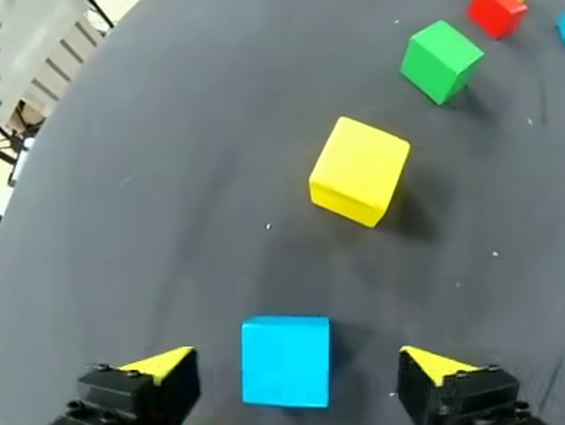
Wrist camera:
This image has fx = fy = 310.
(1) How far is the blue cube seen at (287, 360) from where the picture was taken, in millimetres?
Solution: 92 mm
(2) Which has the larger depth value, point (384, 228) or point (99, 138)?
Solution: Point (99, 138)
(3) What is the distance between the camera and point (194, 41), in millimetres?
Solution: 176 mm
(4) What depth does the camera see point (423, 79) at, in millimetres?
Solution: 138 mm
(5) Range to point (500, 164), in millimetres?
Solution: 128 mm
